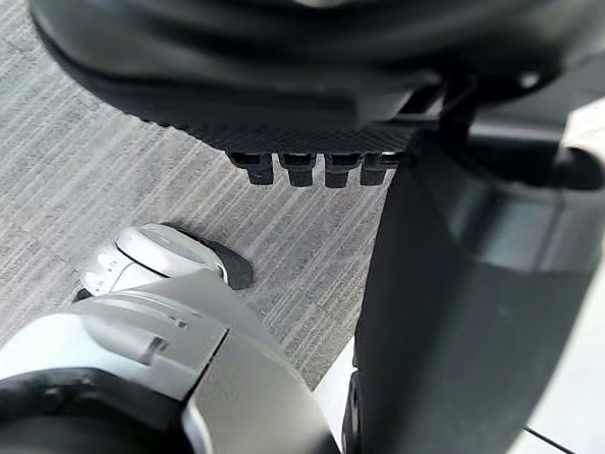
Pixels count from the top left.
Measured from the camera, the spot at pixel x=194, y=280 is 13.5 centimetres away.
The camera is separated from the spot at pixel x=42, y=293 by 52.0 centimetres.
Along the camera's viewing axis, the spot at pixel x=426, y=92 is 5.0 centimetres out.
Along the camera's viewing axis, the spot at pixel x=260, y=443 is 7.0 centimetres out.
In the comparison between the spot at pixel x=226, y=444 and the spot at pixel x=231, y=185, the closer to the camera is the spot at pixel x=226, y=444.
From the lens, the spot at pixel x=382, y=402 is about 5.5 centimetres away.
